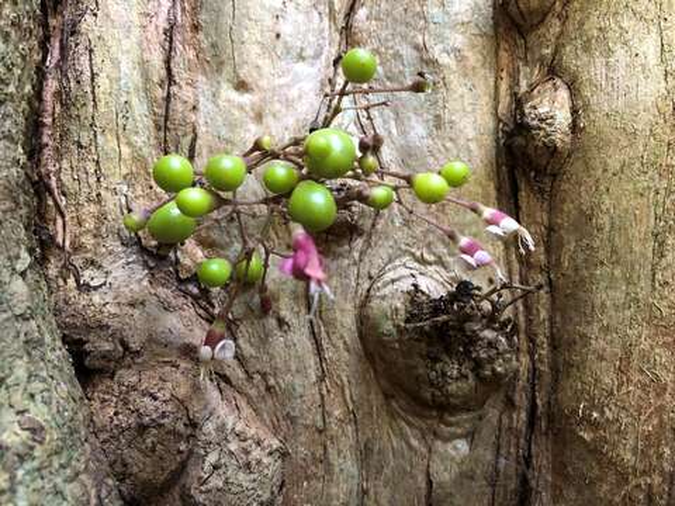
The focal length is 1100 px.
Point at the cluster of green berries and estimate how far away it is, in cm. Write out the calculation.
Pixel: (281, 183)
Edge pixels: (127, 228), (464, 163)
Apparent size = sqrt((464 - 127)**2 + (228 - 163)**2) = 343 px
Physical size ~ 9.1 cm
Depth = focal length * physical size / apparent size = 1100 * 9.1 / 343 = 29.2 cm
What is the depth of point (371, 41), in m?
0.368
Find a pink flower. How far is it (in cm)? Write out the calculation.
Pixel: (307, 266)
Edge pixels: (296, 231), (315, 309)
Apparent size = sqrt((315 - 296)**2 + (309 - 231)**2) = 80 px
Physical size ~ 2.1 cm
Depth = focal length * physical size / apparent size = 1100 * 2.1 / 80 = 28.9 cm
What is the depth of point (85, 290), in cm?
32.2
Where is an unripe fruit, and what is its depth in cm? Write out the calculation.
Pixel: (312, 205)
Edge pixels: (297, 186), (328, 226)
Apparent size = sqrt((328 - 297)**2 + (226 - 186)**2) = 51 px
Physical size ~ 1.3 cm
Depth = focal length * physical size / apparent size = 1100 * 1.3 / 51 = 28.0 cm
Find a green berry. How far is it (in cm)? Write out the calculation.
Pixel: (329, 152)
Edge pixels: (305, 144), (353, 160)
Apparent size = sqrt((353 - 305)**2 + (160 - 144)**2) = 51 px
Physical size ~ 1.3 cm
Depth = focal length * physical size / apparent size = 1100 * 1.3 / 51 = 28.0 cm
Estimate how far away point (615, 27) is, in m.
0.340
